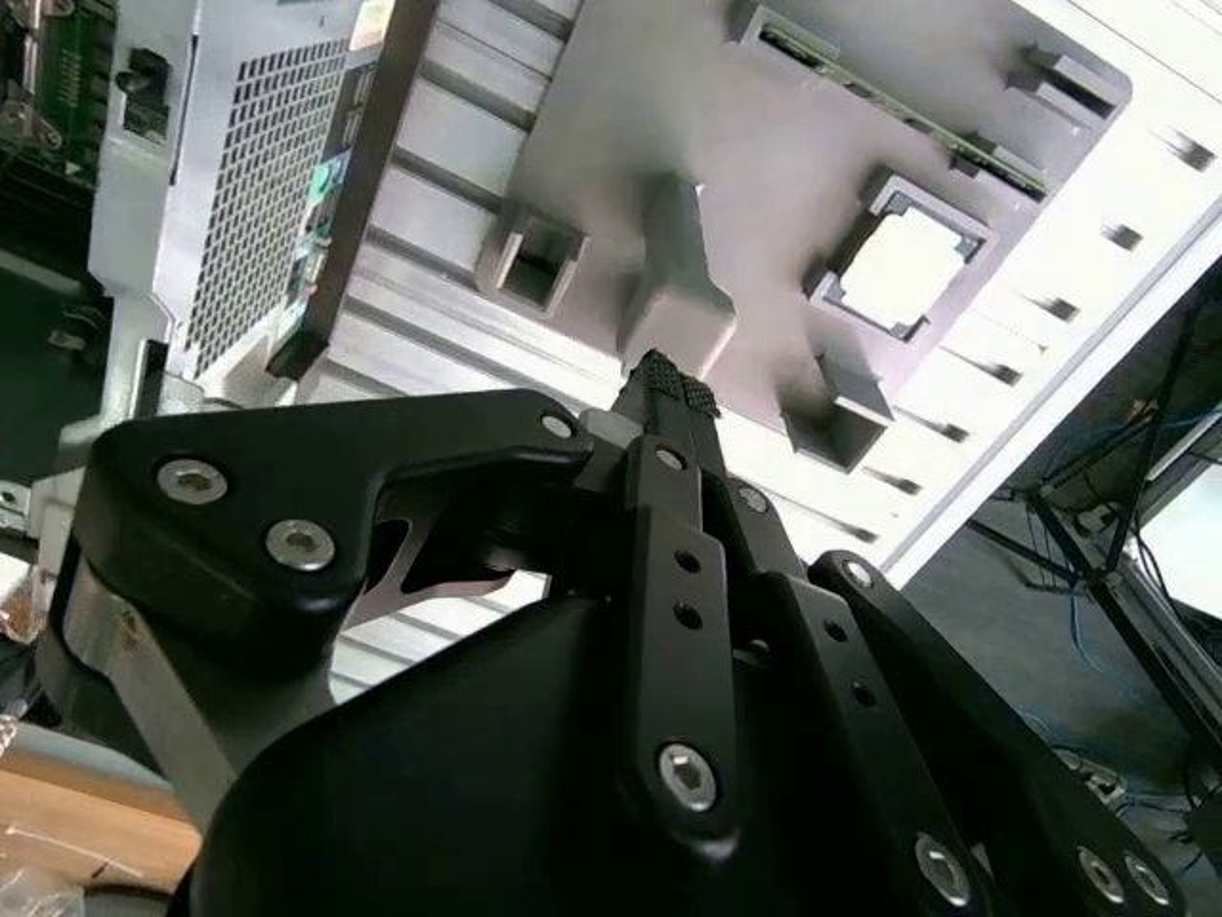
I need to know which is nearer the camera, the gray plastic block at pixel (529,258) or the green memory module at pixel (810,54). The green memory module.
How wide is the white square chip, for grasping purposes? 0.044m.
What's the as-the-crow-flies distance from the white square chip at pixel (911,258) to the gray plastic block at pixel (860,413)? 0.072m.
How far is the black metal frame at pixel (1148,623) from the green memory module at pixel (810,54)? 1.100m.
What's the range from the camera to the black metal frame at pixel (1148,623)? 1.053m.
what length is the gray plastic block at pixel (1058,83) 0.036m.
